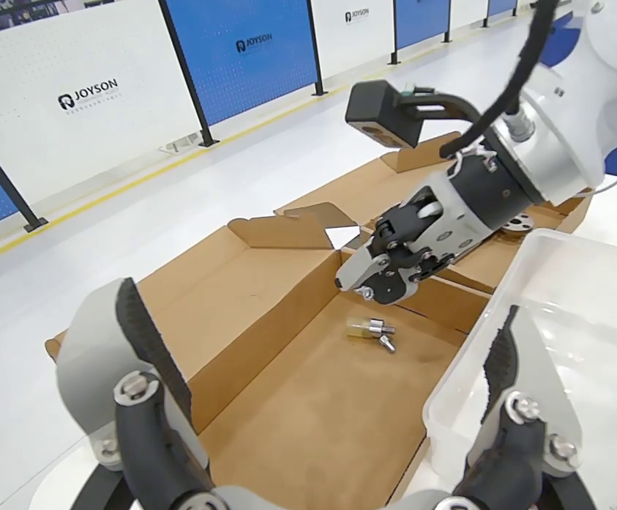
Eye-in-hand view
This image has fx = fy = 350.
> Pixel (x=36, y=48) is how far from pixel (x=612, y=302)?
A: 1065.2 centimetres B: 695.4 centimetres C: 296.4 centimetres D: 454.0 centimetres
C: 296.4 centimetres
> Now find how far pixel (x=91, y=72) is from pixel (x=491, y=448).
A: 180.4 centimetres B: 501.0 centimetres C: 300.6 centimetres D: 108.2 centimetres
C: 300.6 centimetres
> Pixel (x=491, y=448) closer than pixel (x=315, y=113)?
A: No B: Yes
B: Yes
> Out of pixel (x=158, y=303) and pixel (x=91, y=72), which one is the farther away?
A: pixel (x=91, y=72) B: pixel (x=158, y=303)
A: pixel (x=91, y=72)
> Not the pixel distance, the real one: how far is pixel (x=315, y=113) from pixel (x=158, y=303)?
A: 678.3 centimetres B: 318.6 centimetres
B: 318.6 centimetres
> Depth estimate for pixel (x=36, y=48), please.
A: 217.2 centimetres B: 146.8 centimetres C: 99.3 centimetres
A: 217.2 centimetres
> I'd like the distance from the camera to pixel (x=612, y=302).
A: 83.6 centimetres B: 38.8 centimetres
B: 38.8 centimetres
